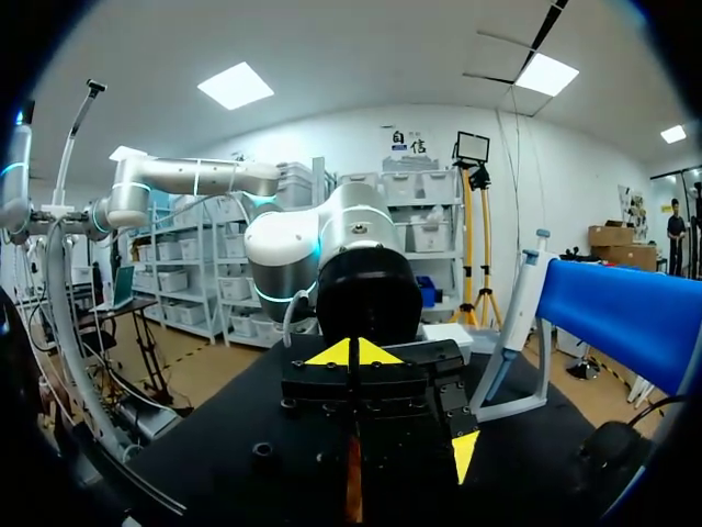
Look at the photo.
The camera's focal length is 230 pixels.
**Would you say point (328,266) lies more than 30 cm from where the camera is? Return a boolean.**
false

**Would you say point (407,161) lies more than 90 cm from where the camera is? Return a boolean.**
true

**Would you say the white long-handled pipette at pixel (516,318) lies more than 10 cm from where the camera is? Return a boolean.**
true

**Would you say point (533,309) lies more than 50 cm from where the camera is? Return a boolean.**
false

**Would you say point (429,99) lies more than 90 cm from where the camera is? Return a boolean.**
true

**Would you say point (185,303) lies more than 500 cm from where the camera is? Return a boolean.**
false

